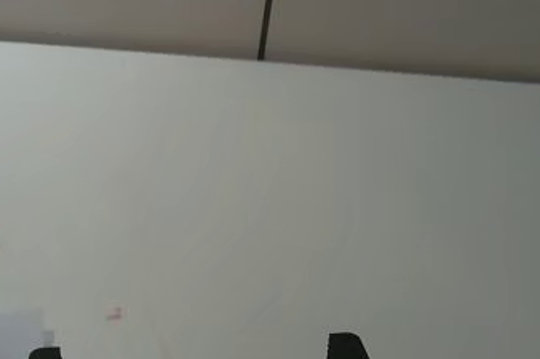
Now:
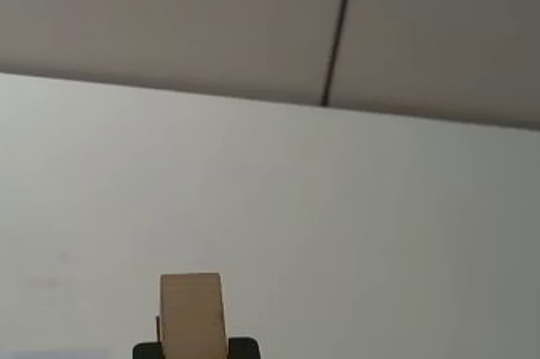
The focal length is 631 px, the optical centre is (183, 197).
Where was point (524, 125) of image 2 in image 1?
[460, 73]
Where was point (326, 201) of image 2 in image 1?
[265, 155]
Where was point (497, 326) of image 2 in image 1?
[438, 270]
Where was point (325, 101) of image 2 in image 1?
[261, 54]
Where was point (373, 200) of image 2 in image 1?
[312, 152]
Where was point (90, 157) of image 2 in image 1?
[18, 119]
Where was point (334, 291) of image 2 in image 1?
[275, 244]
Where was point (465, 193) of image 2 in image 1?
[404, 142]
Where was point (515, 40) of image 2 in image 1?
out of view
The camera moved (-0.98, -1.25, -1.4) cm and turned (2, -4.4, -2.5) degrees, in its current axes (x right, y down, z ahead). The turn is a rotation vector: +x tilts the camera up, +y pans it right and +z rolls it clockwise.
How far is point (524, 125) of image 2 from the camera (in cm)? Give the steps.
In image 1: (460, 73)
Lens distortion: small
Corrected for the turn = (460, 73) rotated by (-2, 4.4, 2.5) degrees = (523, 105)
Parallax in y = 105 - 125 = -20 px
Pixels from centre = 105 - 197 = -92 px
Depth = (focal length * move down - pixels from centre * move ahead) / parallax = (631 * (-1.25) - (-92) * (-1.4)) / (-20) = (-788.75 - 128.8) / (-20) = -917.55 / (-20) = 45.9 cm
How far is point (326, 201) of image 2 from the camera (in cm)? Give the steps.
In image 1: (265, 155)
Lens distortion: small
Corrected for the turn = (265, 155) rotated by (-2, 4.4, 2.5) degrees = (316, 181)
Parallax in y = 181 - 201 = -20 px
Pixels from centre = 181 - 197 = -16 px
Depth = (focal length * move down - pixels from centre * move ahead) / parallax = (631 * (-1.25) - (-16) * (-1.4)) / (-20) = (-788.75 - 22.4) / (-20) = -811.15 / (-20) = 40.6 cm
